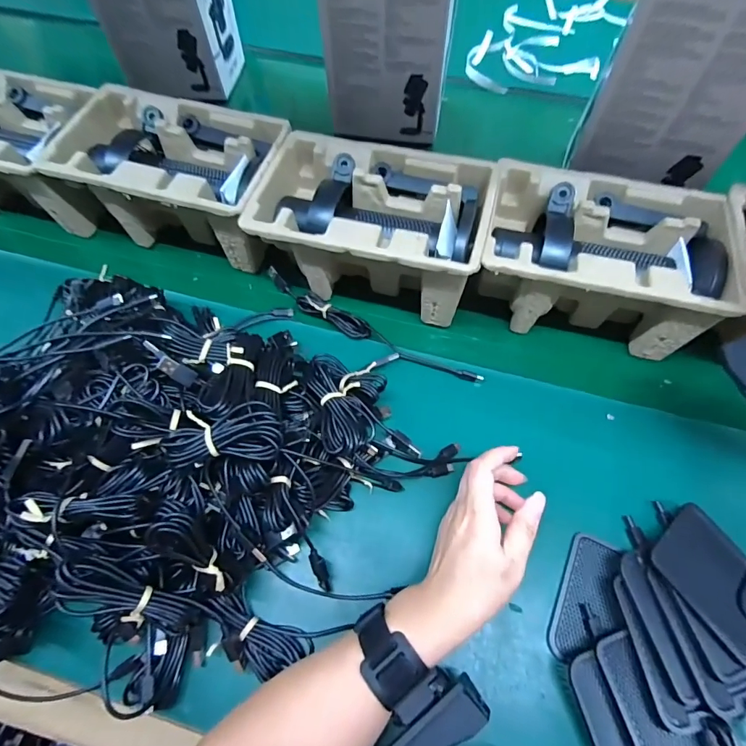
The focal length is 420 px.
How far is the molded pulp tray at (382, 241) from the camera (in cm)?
45.7
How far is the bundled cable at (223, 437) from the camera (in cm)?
32.1
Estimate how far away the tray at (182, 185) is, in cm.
48.9
